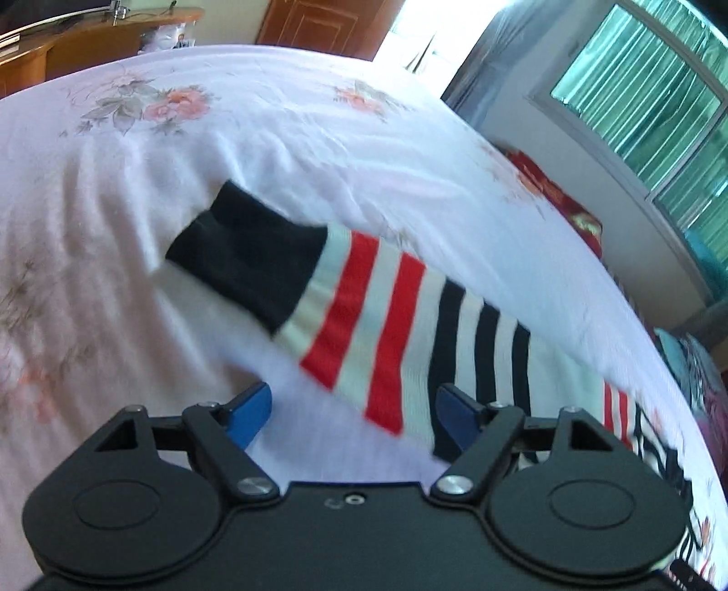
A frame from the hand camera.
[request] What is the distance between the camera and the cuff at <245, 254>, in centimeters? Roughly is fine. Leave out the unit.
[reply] 18
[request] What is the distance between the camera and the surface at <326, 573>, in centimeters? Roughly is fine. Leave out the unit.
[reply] 4
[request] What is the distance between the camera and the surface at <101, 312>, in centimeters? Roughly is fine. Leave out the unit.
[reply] 13
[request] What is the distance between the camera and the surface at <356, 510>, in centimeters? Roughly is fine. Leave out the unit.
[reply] 5
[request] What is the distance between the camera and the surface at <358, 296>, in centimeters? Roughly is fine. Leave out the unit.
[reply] 20
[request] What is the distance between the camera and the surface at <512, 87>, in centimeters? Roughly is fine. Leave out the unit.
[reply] 143
